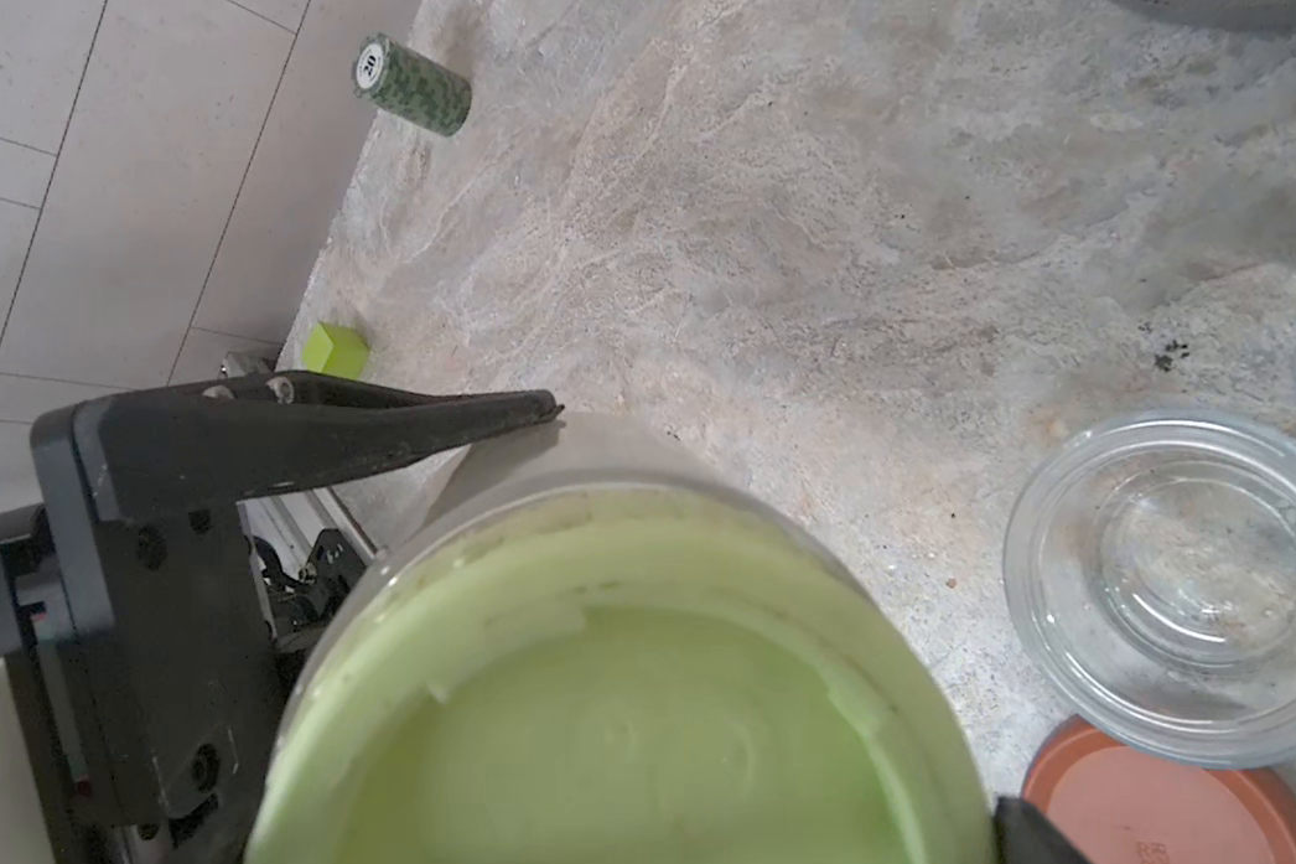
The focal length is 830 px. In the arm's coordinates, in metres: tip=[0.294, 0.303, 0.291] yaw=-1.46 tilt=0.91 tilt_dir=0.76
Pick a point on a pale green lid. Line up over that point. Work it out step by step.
Pale green lid: pixel (612, 796)
Where the gripper would land: (631, 831)
Gap right in the image ≈ 0.000 m
Gap up in the image ≈ 0.004 m
Image right, in the arm's axes = (cos(yaw), sin(yaw)) = (cos(-1.46), sin(-1.46)) = (0.111, -0.994)
Image up, in the arm's axes = (-sin(yaw), cos(yaw)) = (0.994, 0.111)
Move = gap right × image right + gap up × image up = 0.000 × (0.111, -0.994) + 0.004 × (0.994, 0.111) = (0.004, 0.000) m
New position = tip + move = (0.294, 0.303) + (0.004, 0.000) = (0.298, 0.303) m
Length of the move = √(0.004² + 0.000²) = 0.004 m
Already lined up (within 0.02 m)? 0.004 < 0.02, so yes
